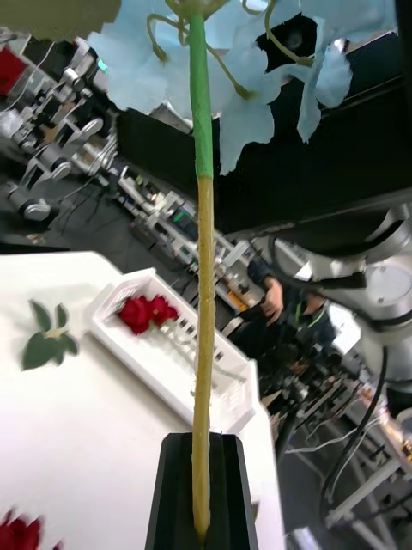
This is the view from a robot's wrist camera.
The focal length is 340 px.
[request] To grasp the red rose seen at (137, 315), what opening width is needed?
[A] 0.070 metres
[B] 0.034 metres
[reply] A
